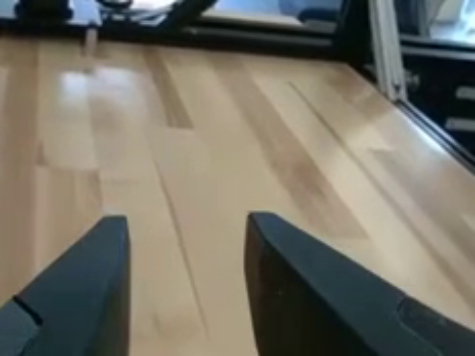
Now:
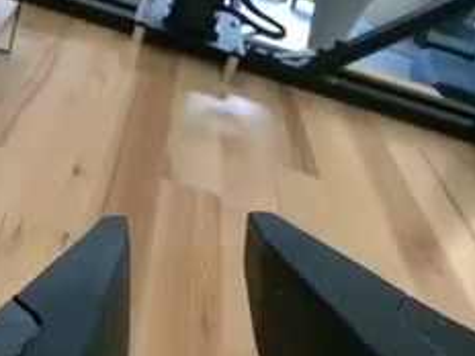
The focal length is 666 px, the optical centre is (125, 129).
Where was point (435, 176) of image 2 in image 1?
[303, 102]
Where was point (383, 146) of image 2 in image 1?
[252, 83]
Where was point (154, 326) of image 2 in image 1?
hidden
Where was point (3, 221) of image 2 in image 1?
out of view
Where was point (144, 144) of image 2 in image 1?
[13, 137]
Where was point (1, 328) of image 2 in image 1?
on the gripper
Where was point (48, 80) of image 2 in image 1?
out of view
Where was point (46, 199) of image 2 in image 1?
out of view
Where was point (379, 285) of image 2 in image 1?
on the gripper
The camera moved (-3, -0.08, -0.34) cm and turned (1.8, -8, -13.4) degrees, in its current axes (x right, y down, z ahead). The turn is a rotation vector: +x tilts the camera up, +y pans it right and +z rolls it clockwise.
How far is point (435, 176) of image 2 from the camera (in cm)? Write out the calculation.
Same point in image 1: (303, 102)
Lens distortion: small
Without the rotation = (303, 102) rotated by (-1.8, 8, 13.4) degrees = (405, 177)
Parallax in x = 405 - 435 = -30 px
Pixels from centre = 405 - 125 = 280 px
Depth = (focal length × move right - pixels from centre × move ahead) / parallax = (666 × (-3) - 280 × (-0.34)) / (-30) = (-1998 - (-95.2)) / (-30) = -1902.8 / (-30) = 63.4 cm
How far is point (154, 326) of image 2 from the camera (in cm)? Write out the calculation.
Same point in image 1: hidden, so can't triangulate
Depth ≈ 34.0 cm
